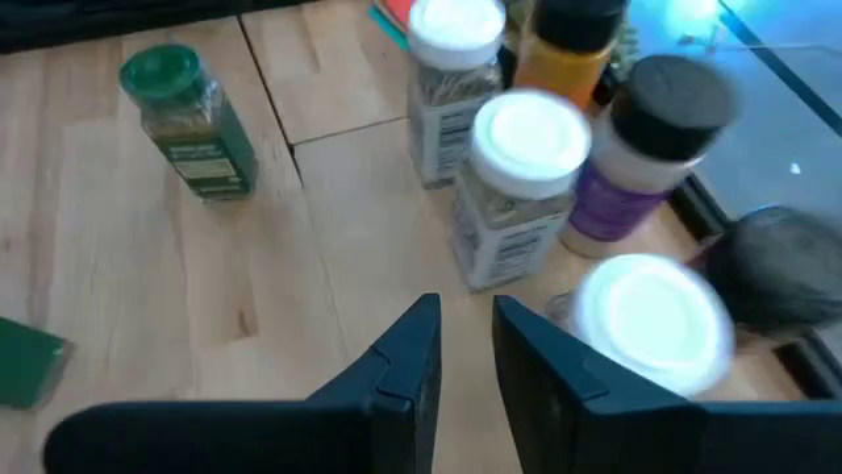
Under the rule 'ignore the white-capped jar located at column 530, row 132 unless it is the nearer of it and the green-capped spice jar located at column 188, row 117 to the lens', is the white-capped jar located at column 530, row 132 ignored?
no
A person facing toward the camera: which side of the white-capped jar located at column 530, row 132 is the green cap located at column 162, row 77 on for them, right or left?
right
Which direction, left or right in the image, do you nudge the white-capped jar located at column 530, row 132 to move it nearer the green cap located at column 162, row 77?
left
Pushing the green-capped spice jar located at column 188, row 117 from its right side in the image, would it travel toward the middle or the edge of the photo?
the edge
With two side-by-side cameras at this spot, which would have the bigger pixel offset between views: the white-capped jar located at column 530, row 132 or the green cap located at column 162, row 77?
the white-capped jar
